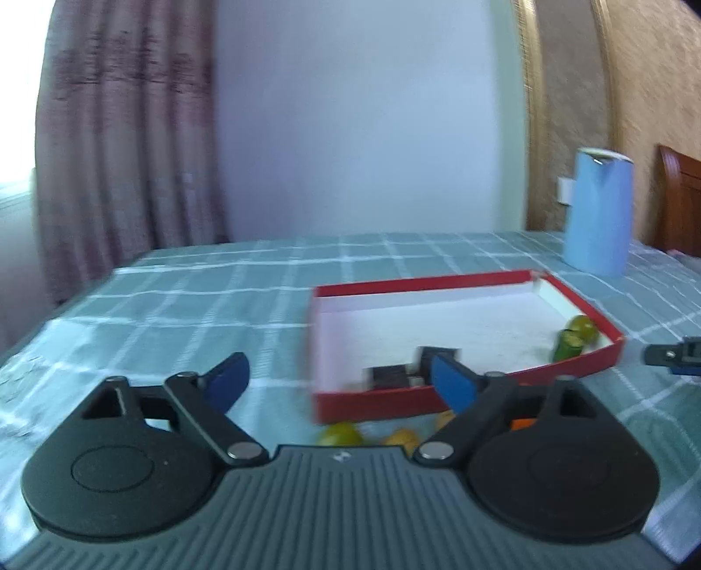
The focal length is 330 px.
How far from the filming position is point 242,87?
1.119m

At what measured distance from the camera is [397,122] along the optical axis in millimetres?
1062

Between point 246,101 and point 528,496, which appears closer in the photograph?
point 528,496

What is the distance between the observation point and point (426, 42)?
92.4cm

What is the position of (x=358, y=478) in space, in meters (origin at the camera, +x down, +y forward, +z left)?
(0.038, 0.053, -0.003)

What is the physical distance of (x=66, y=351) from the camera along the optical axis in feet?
0.955

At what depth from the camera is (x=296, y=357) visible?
305 mm

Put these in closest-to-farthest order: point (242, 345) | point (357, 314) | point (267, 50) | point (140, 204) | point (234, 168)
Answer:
point (242, 345) < point (357, 314) < point (140, 204) < point (267, 50) < point (234, 168)

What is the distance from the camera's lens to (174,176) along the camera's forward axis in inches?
42.12

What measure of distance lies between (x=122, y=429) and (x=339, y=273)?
449 millimetres

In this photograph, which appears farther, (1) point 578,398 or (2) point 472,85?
(2) point 472,85

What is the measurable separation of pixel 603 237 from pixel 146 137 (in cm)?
122.0

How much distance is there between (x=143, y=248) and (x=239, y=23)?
0.998 meters

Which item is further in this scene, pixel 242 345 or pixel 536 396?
pixel 242 345

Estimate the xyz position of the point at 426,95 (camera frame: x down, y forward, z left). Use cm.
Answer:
(-64.2, 100.1, -29.6)

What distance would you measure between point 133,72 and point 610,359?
4.127 ft

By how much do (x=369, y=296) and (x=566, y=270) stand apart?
383mm

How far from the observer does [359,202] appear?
3.936 ft

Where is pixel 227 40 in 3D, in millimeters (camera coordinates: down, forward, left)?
(-1000, 1045, 484)

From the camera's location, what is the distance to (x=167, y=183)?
0.951 meters

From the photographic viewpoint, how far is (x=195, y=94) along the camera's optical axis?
1.076m

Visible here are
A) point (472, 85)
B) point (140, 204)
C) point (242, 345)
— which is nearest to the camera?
point (242, 345)

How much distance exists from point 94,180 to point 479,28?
135.4 cm
